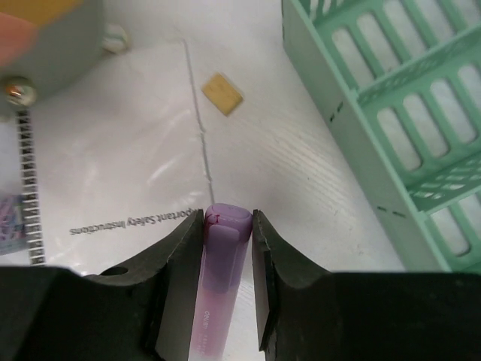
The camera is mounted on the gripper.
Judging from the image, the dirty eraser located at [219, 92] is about 3.3 cm long.
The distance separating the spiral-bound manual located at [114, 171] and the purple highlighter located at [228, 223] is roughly 19.2 cm.
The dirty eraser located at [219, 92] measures 2.3 cm across.
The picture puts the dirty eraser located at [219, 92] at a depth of 26.1 cm.
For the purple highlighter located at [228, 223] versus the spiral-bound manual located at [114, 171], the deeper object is the spiral-bound manual.
